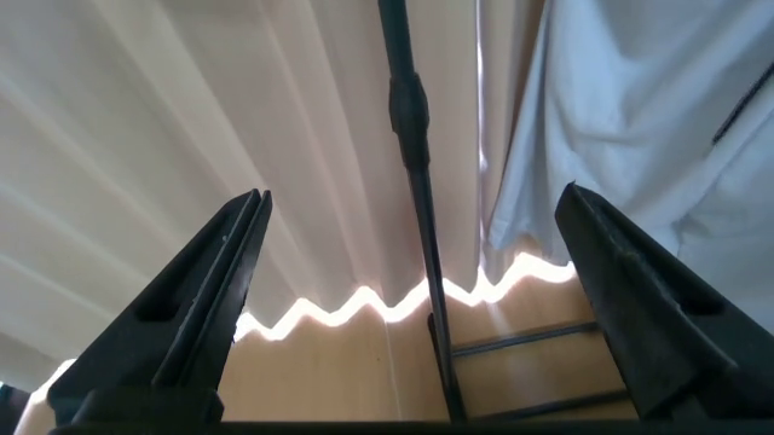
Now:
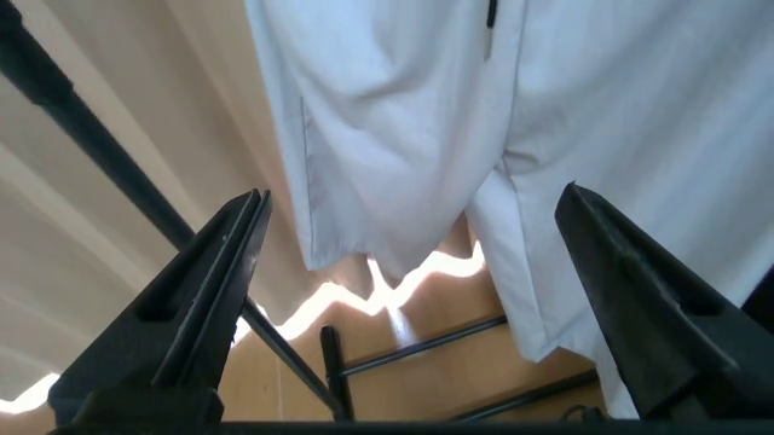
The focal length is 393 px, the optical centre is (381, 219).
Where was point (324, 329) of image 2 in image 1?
[431, 315]
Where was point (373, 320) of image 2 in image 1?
[473, 311]
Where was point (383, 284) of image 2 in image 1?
[485, 280]
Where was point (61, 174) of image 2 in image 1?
[288, 175]
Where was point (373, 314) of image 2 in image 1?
[472, 306]
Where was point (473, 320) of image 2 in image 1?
[565, 323]
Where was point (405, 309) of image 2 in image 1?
[502, 305]
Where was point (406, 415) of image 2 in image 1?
[505, 397]
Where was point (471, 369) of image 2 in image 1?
[563, 365]
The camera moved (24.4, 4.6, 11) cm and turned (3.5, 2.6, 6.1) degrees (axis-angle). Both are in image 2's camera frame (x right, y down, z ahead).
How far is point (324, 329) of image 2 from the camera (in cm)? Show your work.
Same point in image 1: (431, 315)
Lens distortion: small
Without the rotation = (431, 315) rotated by (-3.5, -2.6, -6.1) degrees = (425, 335)
Shift in x = 425 - 324 = 101 px
Pixels from centre = 425 - 381 = 44 px
Depth = (focal length * move right - pixels from centre * move ahead) / shift = (393 * 24.4 - 44 * 11) / 101 = (9589.2 - 484) / 101 = 9105.2 / 101 = 90.2 cm
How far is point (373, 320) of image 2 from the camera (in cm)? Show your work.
Same point in image 1: (473, 311)
Lens distortion: small
Without the rotation = (473, 311) rotated by (-3.5, -2.6, -6.1) degrees = (466, 326)
Shift in x = 466 - 373 = 93 px
Pixels from centre = 466 - 381 = 85 px
Depth = (focal length * move right - pixels from centre * move ahead) / shift = (393 * 24.4 - 85 * 11) / 93 = (9589.2 - 935) / 93 = 8654.2 / 93 = 93.1 cm
